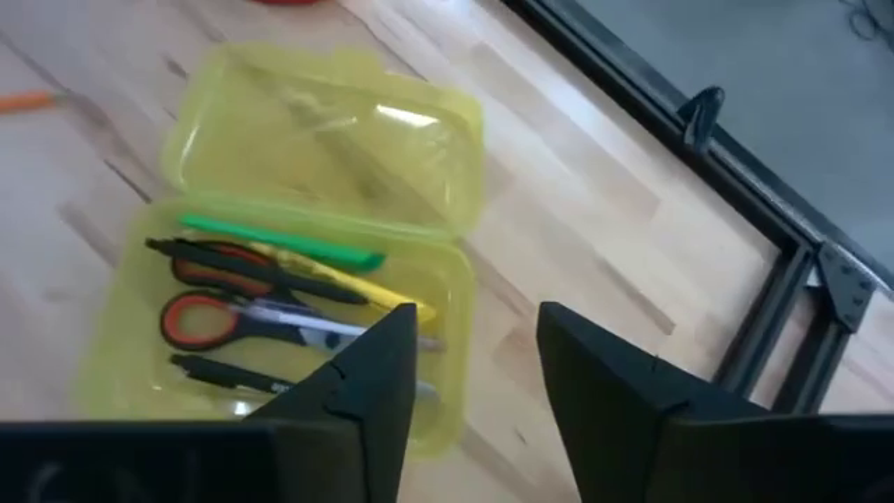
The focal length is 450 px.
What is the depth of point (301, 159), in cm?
35.2
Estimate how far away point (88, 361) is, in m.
0.279
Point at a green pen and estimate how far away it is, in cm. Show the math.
Pixel: (281, 242)
Edges: (183, 216), (379, 265)
Apparent span = sqrt((379 - 183)^2 + (265 - 216)^2) = 202 px
Real span ≈ 14.2 cm
Depth = focal length * real span / apparent span = 450 * 14.2 / 202 = 31.6 cm
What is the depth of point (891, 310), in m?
0.426
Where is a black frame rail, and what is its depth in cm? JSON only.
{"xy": [749, 200], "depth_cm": 42.1}
